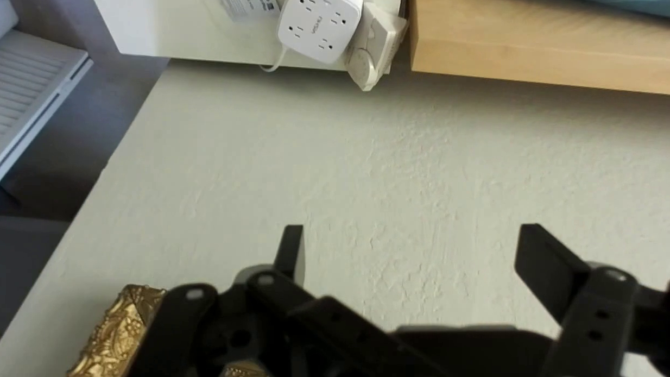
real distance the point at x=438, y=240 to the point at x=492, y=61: 9.2 inches
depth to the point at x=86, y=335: 16.8 inches
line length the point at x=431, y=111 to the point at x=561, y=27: 8.1 inches
